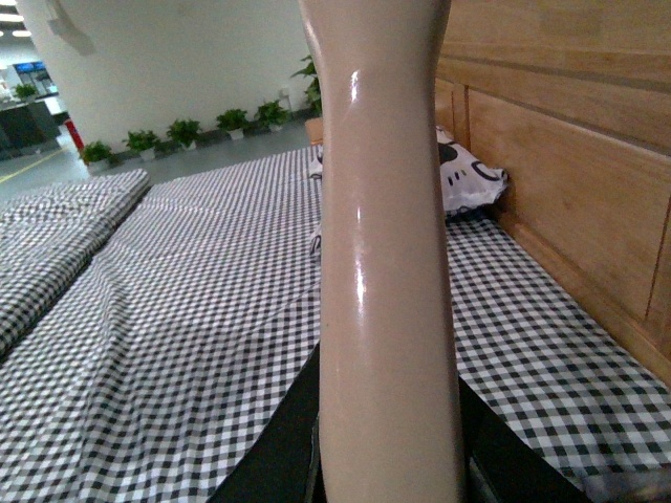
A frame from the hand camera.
Prompt: Which is closer: point (x=241, y=481), point (x=196, y=375)?
Options: point (x=241, y=481) | point (x=196, y=375)
Response: point (x=241, y=481)

Prompt: How much farther away does point (x=590, y=478) sit than the beige brush handle located at (x=387, y=263)?
Options: 196 mm | 511 mm | 316 mm | 825 mm
Response: 316 mm

Prompt: Which one's nearer, point (x=133, y=255) or point (x=518, y=469)?
Options: point (x=133, y=255) | point (x=518, y=469)
Response: point (x=518, y=469)

Prompt: I'm checking: point (x=376, y=246) further than 100 mm from the camera?
Options: Yes | No
Response: No

Prompt: Tell me the distance between the camera and point (x=27, y=242).
Options: 1104 mm | 1752 mm | 2779 mm
Response: 1104 mm

Prompt: what's the real distance point (x=133, y=255) to the beige brush handle located at (x=387, y=263)
Options: 3039 mm | 5002 mm | 1846 mm | 1122 mm
Response: 1122 mm

Prompt: How long would a straight line from point (x=376, y=246) to point (x=241, y=481) be?
Options: 71 mm | 113 mm | 28 mm | 44 mm
Response: 44 mm

